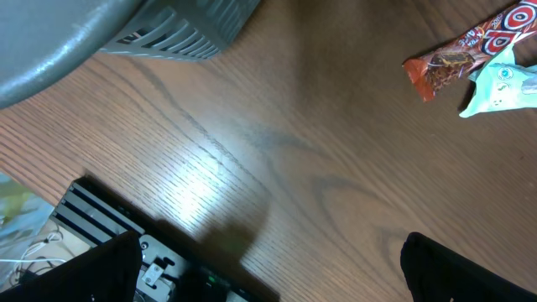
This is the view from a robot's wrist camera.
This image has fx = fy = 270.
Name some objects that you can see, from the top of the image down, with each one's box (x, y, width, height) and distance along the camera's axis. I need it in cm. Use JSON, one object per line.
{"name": "red snack bar wrapper", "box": [403, 0, 134, 102], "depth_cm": 30.6}
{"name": "gray plastic basket", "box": [100, 0, 159, 61], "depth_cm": 15.4}
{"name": "light blue candy wrapper", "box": [460, 43, 77, 74], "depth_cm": 28.1}

